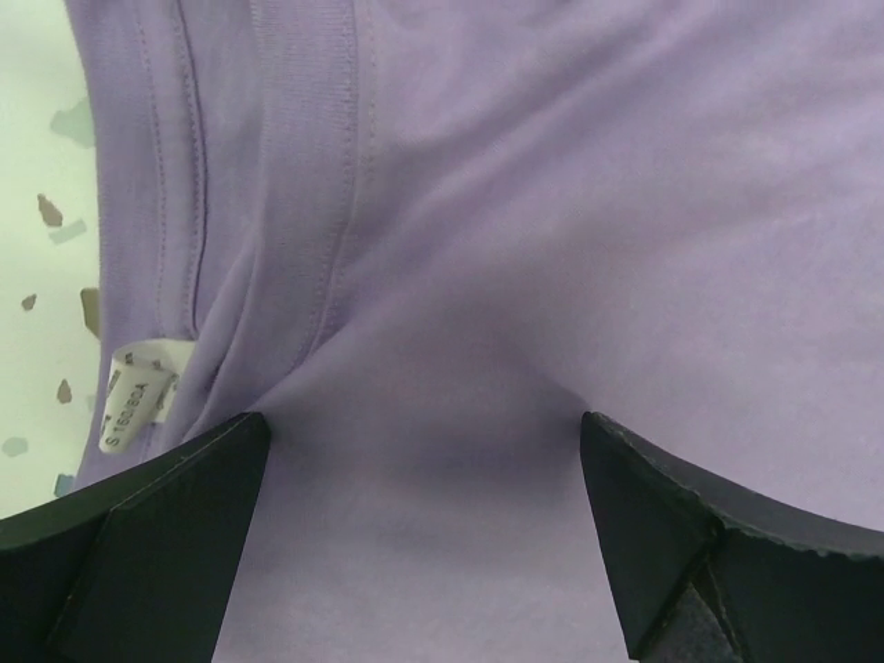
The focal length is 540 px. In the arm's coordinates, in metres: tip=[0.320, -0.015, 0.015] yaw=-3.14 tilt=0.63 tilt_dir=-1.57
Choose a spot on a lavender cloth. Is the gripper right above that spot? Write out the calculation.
Lavender cloth: pixel (437, 227)
Where the gripper would land: (421, 424)
Error right in the image: about 0.004 m
Error up in the image: about 0.053 m
Image right, in the arm's axes = (cos(yaw), sin(yaw)) = (cos(-3.14), sin(-3.14)) = (-1.000, -0.002)
Image up, in the arm's axes = (-sin(yaw), cos(yaw)) = (0.002, -1.000)
Move = error right * image right + error up * image up = 0.004 * (-1.000, -0.002) + 0.053 * (0.002, -1.000) = (-0.004, -0.053) m
Target = tip + move = (0.320, -0.015) + (-0.004, -0.053) = (0.316, -0.068) m
Length of the move = sqrt((-0.004)^2 + (-0.053)^2) = 0.053 m
Lined up (within 0.02 m)? 0.053 >= 0.02, so no
